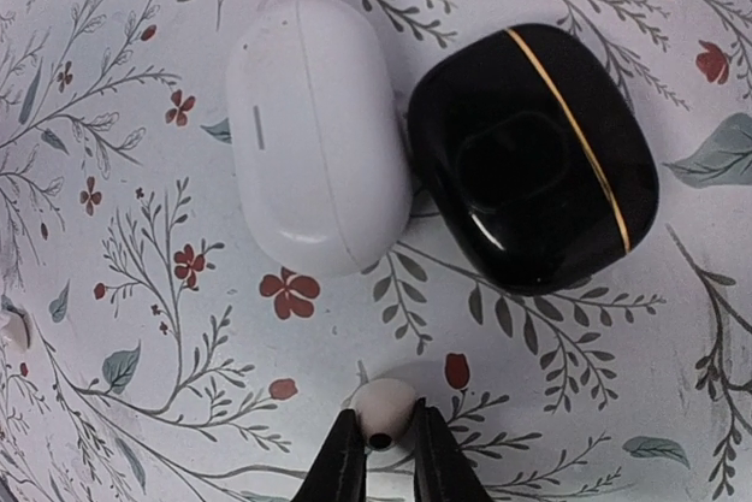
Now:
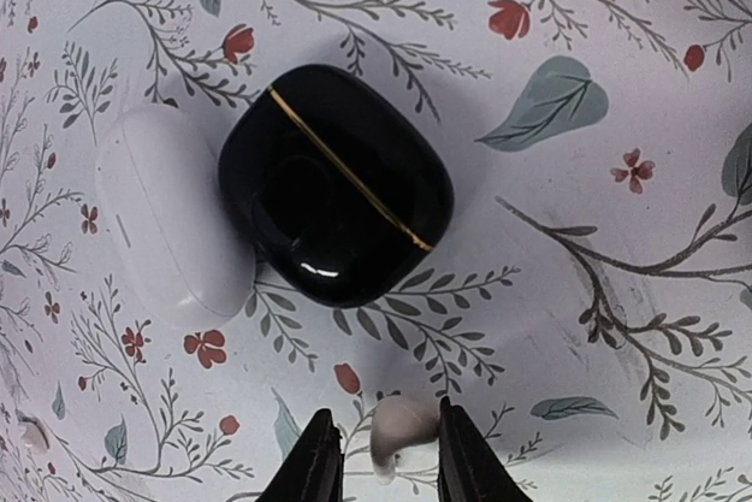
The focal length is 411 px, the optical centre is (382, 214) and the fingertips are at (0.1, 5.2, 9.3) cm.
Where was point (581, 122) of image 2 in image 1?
[748, 181]
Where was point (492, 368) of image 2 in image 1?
[608, 393]
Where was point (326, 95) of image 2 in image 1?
[571, 63]
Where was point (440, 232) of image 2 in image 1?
[637, 243]
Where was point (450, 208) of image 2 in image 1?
[650, 222]
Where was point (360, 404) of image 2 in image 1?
[459, 402]
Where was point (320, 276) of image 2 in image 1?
[499, 251]
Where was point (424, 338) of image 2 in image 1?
[556, 347]
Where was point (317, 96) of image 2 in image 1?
[562, 60]
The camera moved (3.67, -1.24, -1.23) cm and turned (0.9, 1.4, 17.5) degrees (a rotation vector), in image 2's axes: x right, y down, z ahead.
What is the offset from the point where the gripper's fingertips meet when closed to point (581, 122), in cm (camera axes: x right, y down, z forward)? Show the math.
Same point in image 1: (748, 181)
Lens distortion: too large to triangulate
Estimated depth: about 9.1 cm
Right of the camera: about 4.9 cm
Down from the camera: about -2.3 cm
From the fingertips = (right, down, depth) - fingertips = (4.9, -2.3, 9.1) - (0.1, 5.2, 9.3) = (4.8, -7.5, -0.2) cm
Between the fingers? no
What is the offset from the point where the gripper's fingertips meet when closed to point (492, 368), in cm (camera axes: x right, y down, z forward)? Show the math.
Same point in image 1: (608, 393)
Lens distortion: too large to triangulate
Estimated depth: about 9.8 cm
Right of the camera: about 2.8 cm
Down from the camera: about 4.0 cm
From the fingertips = (right, down, depth) - fingertips = (2.8, 4.0, 9.8) - (0.1, 5.2, 9.3) = (2.7, -1.2, 0.5) cm
Between the fingers? maybe
